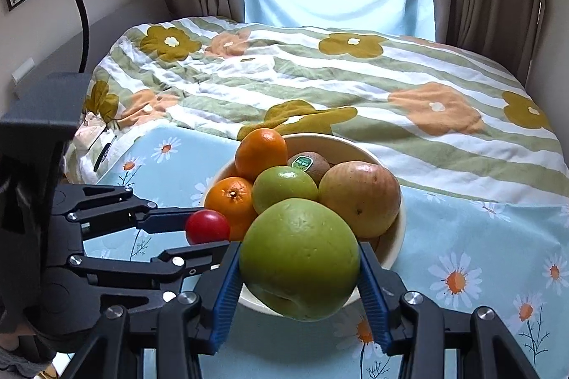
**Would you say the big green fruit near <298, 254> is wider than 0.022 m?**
yes

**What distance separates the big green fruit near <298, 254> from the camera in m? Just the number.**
0.087

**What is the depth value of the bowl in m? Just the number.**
0.283

